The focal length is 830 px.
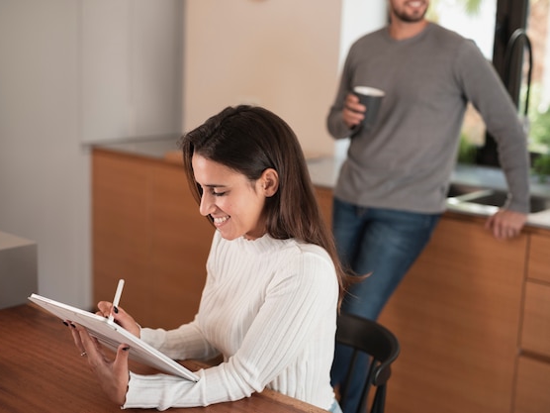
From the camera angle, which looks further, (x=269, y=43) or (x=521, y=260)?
(x=269, y=43)

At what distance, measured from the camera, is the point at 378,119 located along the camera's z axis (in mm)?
2377

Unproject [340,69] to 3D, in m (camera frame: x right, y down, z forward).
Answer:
(0.25, -0.51, 3.11)

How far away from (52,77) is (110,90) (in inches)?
10.3

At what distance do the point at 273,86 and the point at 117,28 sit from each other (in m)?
0.68

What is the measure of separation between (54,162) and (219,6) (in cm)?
93

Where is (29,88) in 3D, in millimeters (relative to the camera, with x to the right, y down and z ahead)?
(-931, -446, 3160)

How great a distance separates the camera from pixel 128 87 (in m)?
3.47

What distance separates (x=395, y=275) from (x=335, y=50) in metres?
1.06

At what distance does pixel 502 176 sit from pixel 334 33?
80 centimetres

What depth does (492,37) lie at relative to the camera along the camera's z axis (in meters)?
3.08

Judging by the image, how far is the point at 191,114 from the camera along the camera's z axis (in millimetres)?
3649

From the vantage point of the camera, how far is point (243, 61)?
341cm

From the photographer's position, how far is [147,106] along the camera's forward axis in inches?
141

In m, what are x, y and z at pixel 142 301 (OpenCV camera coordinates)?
(-0.53, 0.38, 3.34)

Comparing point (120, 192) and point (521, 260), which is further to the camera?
point (120, 192)

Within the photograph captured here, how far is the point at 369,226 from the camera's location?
239 cm

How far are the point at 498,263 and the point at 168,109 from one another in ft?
6.00

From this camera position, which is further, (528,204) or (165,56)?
(165,56)

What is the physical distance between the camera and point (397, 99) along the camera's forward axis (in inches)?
91.7

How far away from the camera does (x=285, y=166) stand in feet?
4.74
